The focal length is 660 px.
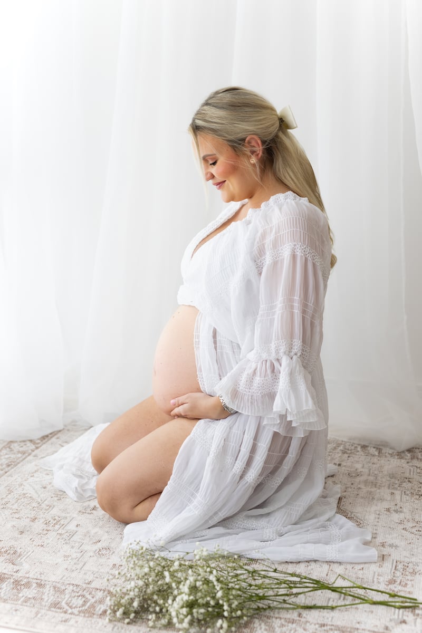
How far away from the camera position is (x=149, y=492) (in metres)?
1.83

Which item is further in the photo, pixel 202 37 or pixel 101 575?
pixel 202 37

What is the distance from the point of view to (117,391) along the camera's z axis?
2.82 m

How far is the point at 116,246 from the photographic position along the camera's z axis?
2.76 m

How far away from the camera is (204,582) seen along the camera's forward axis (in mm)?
1404

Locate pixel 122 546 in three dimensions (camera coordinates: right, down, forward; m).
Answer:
(-0.23, 0.60, 1.74)

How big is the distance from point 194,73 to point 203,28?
174 millimetres

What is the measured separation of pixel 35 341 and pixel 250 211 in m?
1.34

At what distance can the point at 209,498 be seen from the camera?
1.73m

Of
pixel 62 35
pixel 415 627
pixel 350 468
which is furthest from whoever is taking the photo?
pixel 62 35

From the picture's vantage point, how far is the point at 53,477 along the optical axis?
2236 mm

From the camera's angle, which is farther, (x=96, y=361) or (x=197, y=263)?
(x=96, y=361)

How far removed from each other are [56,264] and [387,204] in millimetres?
1445

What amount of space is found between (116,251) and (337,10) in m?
1.27

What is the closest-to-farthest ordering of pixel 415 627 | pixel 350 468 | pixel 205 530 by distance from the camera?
pixel 415 627, pixel 205 530, pixel 350 468

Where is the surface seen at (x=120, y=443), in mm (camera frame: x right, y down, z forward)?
(-288, 401, 2096)

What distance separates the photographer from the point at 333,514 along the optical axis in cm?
187

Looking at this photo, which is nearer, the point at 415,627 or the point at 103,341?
the point at 415,627

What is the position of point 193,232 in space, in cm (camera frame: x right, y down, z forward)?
(-7, -35, 274)

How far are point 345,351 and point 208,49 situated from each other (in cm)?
133

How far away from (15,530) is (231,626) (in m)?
0.75

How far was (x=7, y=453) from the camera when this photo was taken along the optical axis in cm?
245

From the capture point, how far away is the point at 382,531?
184 cm
